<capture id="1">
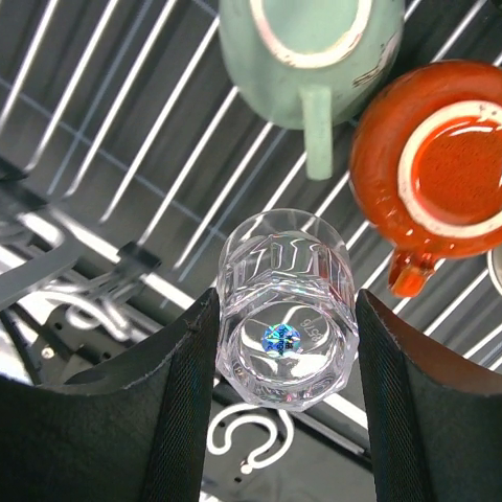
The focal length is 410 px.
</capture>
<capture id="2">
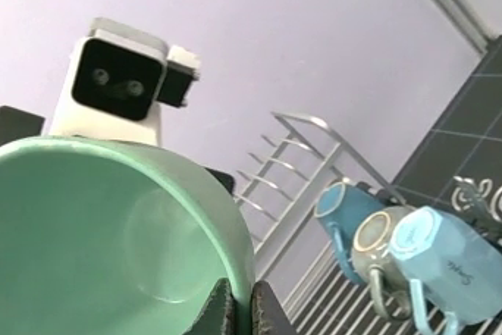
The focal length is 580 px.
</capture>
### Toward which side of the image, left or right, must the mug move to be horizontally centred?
Left

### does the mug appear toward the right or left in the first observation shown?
Right

